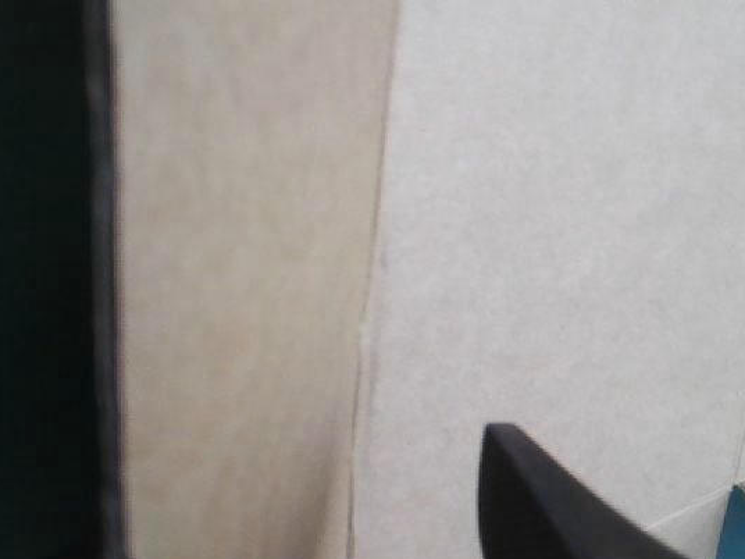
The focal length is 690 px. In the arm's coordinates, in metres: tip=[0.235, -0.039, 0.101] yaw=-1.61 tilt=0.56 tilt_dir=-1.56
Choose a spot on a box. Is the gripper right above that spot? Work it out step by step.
Box: pixel (570, 209)
Spot straight below the gripper: (278, 416)
Error right in the image ≈ 0.086 m
Error up in the image ≈ 0.031 m
Image right, in the arm's axes = (cos(yaw), sin(yaw)) = (cos(-1.61), sin(-1.61)) = (-0.039, -0.999)
Image up, in the arm's axes = (-sin(yaw), cos(yaw)) = (0.999, -0.039)
Move = error right × image right + error up × image up = 0.086 × (-0.039, -0.999) + 0.031 × (0.999, -0.039) = (0.028, -0.087) m
Goal = tip + move = (0.235, -0.039) + (0.028, -0.087) = (0.263, -0.126) m
Length of the move = √(0.028² + (-0.087)²) = 0.091 m
Lined up (within 0.02 m)? 0.091 ≥ 0.02, so no
